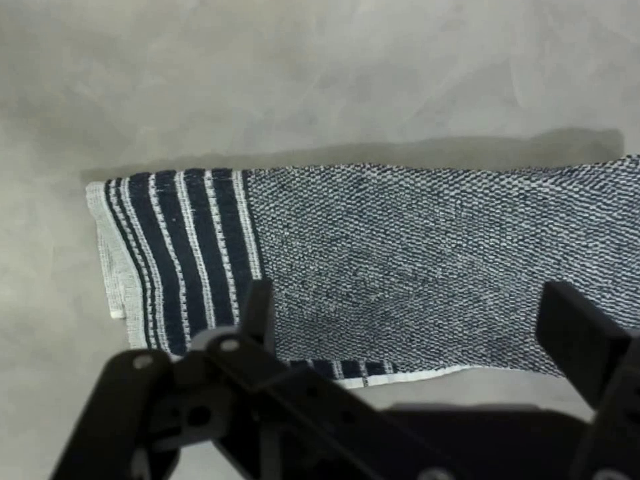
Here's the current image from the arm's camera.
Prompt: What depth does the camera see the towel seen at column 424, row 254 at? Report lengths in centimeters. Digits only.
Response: 33.2

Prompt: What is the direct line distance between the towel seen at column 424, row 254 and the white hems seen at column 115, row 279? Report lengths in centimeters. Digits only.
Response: 23.1

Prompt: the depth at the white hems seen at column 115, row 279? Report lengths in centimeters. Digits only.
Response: 37.1

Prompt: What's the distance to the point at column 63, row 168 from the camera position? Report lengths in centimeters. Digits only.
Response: 34.7

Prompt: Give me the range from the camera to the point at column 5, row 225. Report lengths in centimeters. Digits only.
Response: 36.3

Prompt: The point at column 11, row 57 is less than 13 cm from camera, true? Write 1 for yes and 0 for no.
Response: 0

